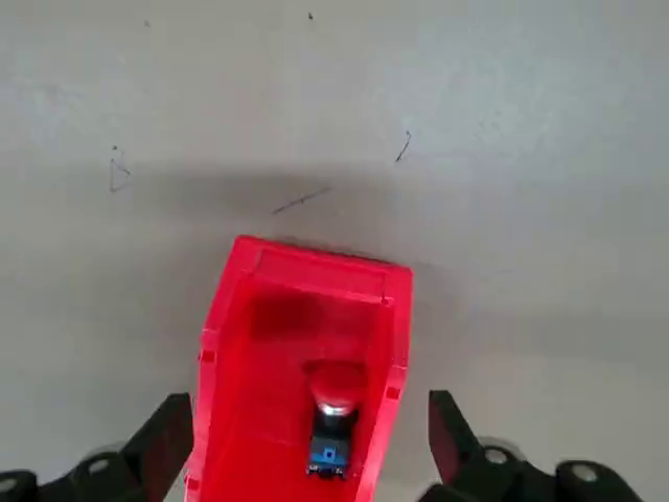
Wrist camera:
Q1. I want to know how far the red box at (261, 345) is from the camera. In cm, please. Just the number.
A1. 28.9

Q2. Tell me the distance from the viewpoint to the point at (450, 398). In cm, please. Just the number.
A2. 12.6

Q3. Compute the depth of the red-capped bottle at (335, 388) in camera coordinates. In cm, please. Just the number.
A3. 26.9

